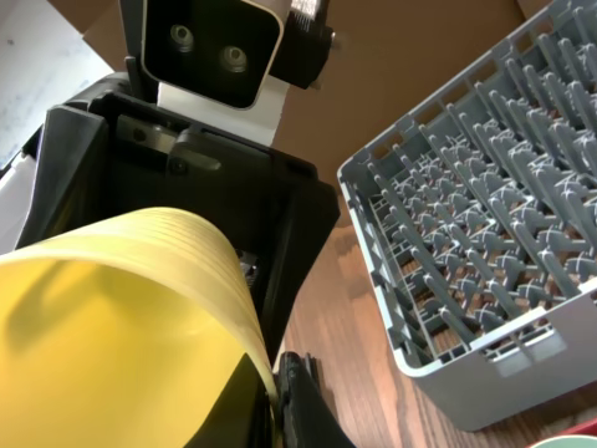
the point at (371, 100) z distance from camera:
33.5 inches
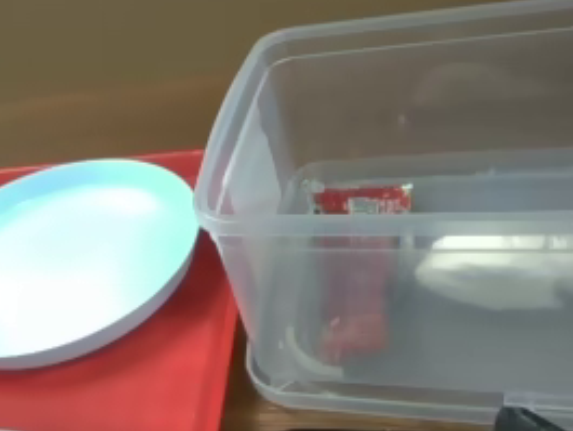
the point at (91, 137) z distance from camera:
21.8 inches
